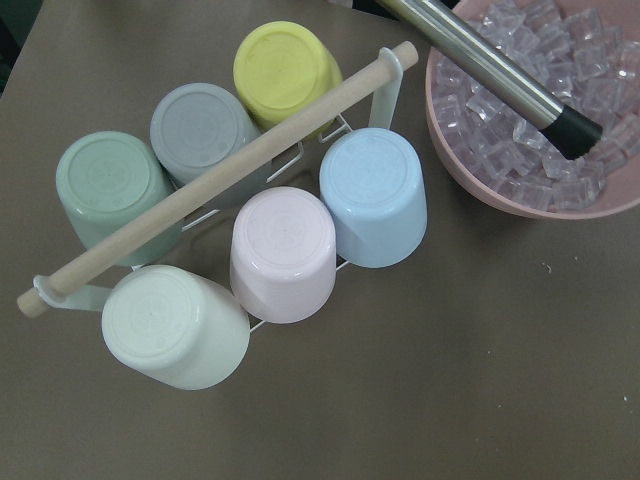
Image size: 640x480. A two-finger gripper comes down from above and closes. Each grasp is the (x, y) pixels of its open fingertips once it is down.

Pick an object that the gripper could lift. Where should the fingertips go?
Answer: [[232, 216], [331, 296]]

